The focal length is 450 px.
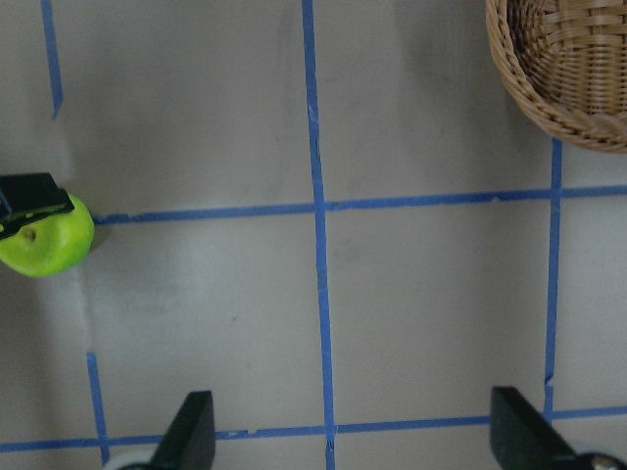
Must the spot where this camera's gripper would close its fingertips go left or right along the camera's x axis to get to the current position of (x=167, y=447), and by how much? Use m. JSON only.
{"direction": "left", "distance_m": 0.049}

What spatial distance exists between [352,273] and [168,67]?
265mm

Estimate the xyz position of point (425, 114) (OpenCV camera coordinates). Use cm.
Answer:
(10.2, -11.3, 43.4)

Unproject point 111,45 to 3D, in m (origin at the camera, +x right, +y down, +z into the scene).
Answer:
(-0.193, -0.173, 0.419)

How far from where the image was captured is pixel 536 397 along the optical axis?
48.5 centimetres

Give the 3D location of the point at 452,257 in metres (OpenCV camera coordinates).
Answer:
(0.134, 0.025, 0.458)

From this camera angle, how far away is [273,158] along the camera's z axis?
0.44 metres

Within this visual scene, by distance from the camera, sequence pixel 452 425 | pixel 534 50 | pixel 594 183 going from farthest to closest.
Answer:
pixel 452 425
pixel 594 183
pixel 534 50

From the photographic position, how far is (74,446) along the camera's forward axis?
48.5cm

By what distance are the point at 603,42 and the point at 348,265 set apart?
0.32 metres

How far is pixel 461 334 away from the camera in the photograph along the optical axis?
47.2cm

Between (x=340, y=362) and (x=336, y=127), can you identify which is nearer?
(x=336, y=127)

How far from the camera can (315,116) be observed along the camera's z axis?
433 mm

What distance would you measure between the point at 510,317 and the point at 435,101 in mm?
234

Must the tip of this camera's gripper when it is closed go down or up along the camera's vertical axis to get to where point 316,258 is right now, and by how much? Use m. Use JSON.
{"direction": "up", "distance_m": 0.033}

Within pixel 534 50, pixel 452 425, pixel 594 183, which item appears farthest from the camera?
pixel 452 425

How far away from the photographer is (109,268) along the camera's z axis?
454 mm

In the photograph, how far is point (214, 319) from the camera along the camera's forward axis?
0.46m

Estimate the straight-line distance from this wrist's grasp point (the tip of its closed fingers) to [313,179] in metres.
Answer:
0.30

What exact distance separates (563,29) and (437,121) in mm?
140

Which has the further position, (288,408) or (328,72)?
(288,408)

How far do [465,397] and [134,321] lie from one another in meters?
0.36

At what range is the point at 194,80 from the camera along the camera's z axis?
1.397 ft

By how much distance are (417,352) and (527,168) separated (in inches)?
8.52

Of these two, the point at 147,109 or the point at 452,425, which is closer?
the point at 147,109

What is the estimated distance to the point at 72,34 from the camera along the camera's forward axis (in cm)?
41.7

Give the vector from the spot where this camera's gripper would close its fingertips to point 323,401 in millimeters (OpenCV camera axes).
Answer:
(-6, 121, 322)
